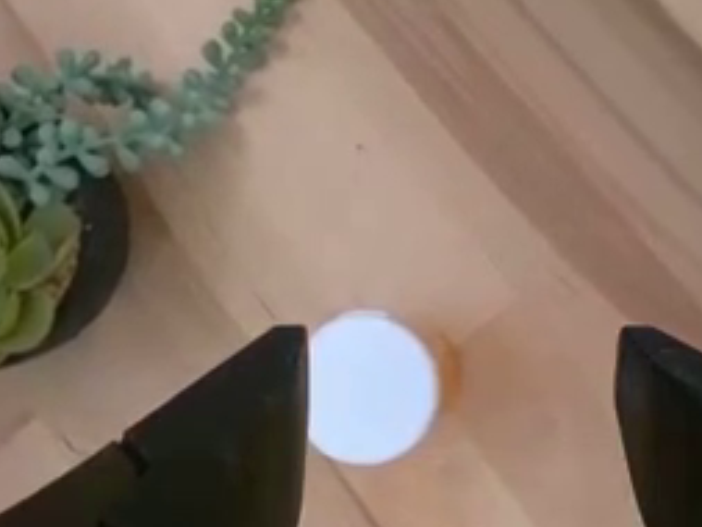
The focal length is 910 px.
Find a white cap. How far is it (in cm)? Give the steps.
Location: (373, 389)
Edges: (381, 312), (381, 464)
Span in the image = 464 - 312 = 152 px
Physical span ≈ 4.5 cm
Distance from the camera = focal length × physical span / span in the image = 910 × 4.5 / 152 = 26.9 cm
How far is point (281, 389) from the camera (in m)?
0.087
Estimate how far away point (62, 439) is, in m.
0.367
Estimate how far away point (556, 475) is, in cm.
31.8
